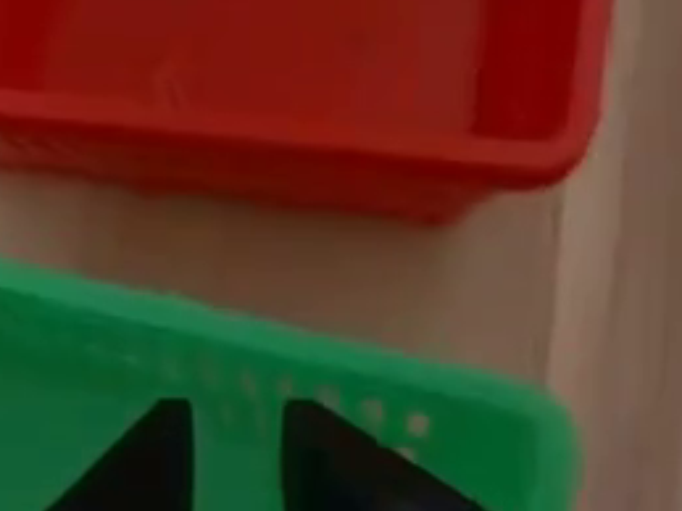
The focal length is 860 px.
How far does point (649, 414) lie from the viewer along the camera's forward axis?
0.325 metres

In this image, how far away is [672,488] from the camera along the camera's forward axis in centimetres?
31.7

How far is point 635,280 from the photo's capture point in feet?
1.114

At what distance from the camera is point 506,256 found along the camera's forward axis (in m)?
0.344

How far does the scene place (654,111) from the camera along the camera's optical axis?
35.9 centimetres

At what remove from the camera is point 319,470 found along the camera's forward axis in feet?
0.287

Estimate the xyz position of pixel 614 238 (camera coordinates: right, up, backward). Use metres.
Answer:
(0.099, 0.006, -0.344)

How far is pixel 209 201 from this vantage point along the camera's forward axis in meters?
0.356

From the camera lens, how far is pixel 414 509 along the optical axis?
7.7 cm

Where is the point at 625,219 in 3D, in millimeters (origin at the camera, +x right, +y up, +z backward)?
(104, 13, -346)

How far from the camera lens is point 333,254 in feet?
1.138
